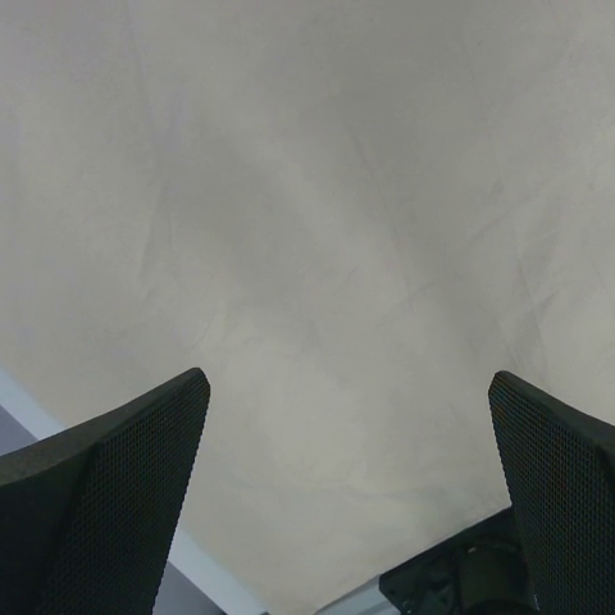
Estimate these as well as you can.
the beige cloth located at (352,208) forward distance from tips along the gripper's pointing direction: 19.6 centimetres.
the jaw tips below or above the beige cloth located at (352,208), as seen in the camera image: Below.
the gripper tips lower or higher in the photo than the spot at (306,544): Higher.
